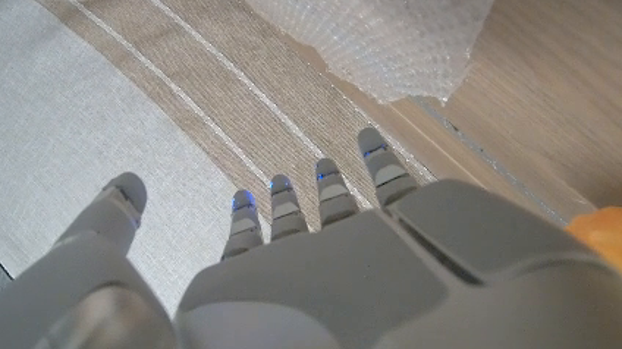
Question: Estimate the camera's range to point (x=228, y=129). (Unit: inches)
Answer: 25.3 inches.

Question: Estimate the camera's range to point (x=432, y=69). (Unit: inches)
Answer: 10.2 inches.

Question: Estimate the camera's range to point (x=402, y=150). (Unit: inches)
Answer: 24.4 inches.

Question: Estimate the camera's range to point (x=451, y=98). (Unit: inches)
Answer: 11.2 inches.

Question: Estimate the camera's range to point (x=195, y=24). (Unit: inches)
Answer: 24.8 inches.

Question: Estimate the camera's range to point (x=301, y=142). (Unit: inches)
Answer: 25.0 inches.

